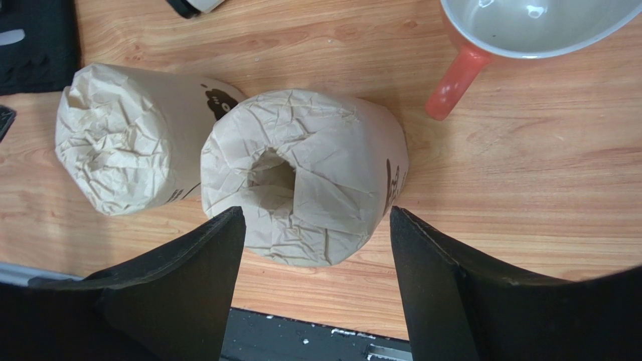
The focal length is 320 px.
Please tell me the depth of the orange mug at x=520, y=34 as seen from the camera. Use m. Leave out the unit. 0.211
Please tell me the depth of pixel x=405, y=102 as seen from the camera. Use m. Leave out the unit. 0.248
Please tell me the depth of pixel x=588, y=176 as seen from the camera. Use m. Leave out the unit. 0.214
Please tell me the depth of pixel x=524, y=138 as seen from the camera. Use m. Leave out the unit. 0.223
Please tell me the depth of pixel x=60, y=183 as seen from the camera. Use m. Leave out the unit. 0.420
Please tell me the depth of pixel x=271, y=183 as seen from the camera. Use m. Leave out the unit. 0.193
